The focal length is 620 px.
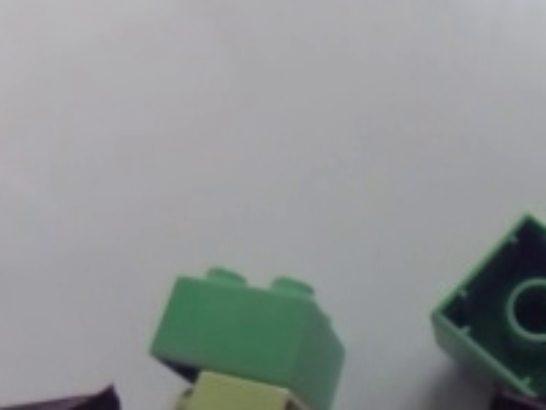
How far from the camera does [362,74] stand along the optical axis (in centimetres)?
18.9

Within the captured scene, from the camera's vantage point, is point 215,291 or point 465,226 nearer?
point 215,291

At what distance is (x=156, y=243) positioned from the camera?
0.179 meters

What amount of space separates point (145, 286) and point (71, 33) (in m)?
0.143

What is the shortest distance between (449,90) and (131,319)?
0.113 m

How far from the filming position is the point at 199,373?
0.121m

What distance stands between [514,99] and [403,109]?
1.30 inches

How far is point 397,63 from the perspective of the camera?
18.7 centimetres

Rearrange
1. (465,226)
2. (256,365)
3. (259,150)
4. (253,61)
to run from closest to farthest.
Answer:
(256,365) < (465,226) < (259,150) < (253,61)

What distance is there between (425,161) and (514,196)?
0.027 m

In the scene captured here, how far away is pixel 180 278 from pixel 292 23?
11.9cm

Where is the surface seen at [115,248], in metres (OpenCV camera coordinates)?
(-0.048, 0.013, 0.183)

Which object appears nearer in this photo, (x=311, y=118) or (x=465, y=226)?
(x=465, y=226)

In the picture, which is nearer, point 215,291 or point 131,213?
point 215,291

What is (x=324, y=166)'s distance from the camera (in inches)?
6.86

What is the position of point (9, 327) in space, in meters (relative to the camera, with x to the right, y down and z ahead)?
(-0.084, 0.038, 0.180)

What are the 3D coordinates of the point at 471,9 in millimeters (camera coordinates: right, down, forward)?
(65, -66, 192)

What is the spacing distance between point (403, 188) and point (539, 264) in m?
0.050

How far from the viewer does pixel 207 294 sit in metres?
0.126

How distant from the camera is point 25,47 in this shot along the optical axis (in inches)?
10.55

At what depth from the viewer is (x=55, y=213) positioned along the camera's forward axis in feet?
0.655

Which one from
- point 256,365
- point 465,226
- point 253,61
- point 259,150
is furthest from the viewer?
point 253,61

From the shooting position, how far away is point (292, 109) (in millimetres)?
191
